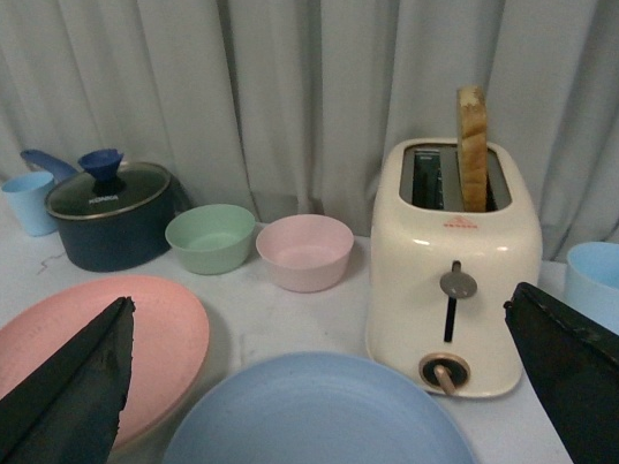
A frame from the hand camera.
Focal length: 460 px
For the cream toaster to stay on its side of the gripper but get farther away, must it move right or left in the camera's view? right
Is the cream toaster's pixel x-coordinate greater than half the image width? yes
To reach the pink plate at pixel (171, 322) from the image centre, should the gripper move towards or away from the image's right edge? away from
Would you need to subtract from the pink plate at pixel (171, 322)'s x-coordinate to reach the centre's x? no
